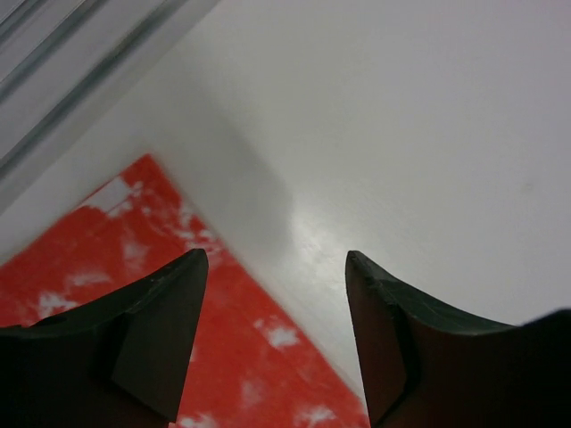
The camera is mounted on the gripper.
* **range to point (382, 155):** 23.1 centimeters
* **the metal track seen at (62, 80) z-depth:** 21.1 centimeters
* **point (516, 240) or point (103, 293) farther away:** Point (516, 240)
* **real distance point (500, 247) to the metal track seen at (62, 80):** 31.1 centimeters
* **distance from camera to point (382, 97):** 22.7 centimeters
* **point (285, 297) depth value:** 23.4 centimeters
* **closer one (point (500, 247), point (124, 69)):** Point (124, 69)
